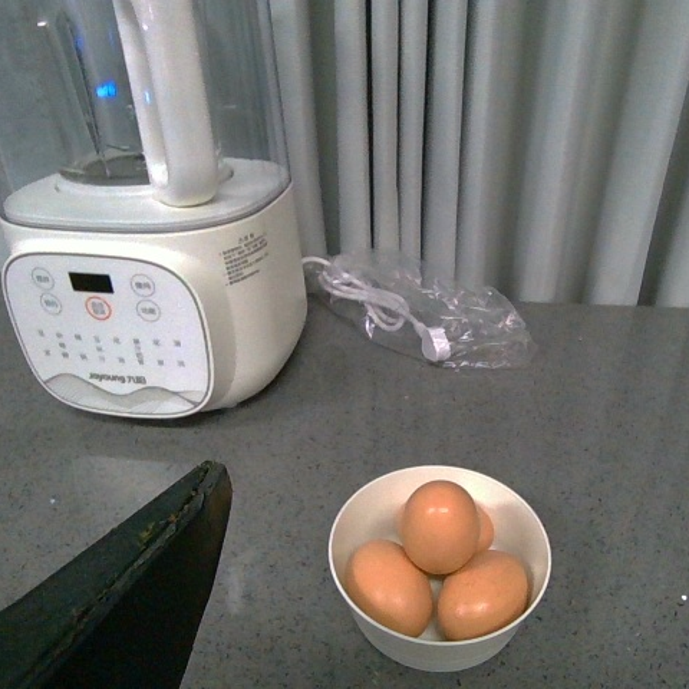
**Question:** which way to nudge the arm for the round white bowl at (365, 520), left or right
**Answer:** To reach the round white bowl, the hand has to go left.

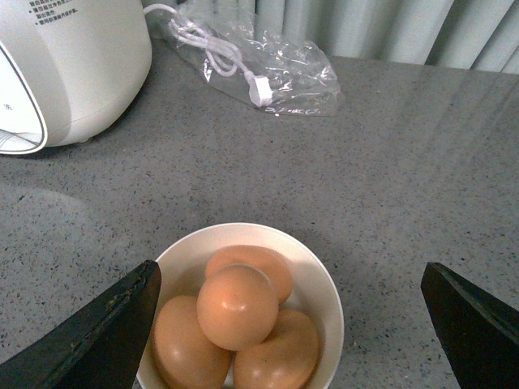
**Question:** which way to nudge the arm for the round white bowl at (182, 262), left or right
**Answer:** To reach the round white bowl, the hand has to go left.

